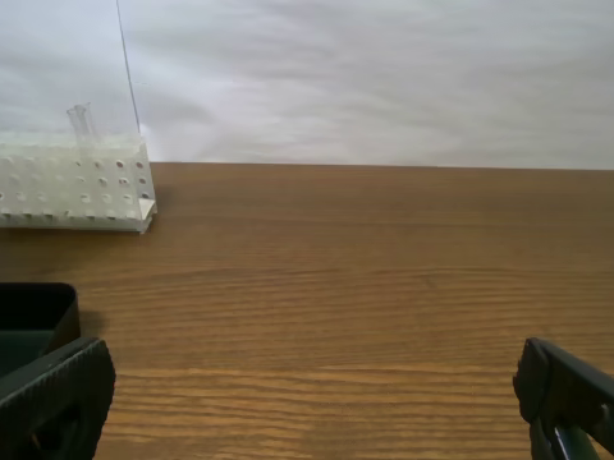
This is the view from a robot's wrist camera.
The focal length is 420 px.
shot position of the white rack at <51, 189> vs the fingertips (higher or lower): higher
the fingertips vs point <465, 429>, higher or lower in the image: higher
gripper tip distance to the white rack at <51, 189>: 17.2in
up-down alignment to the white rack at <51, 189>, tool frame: down 3.6in
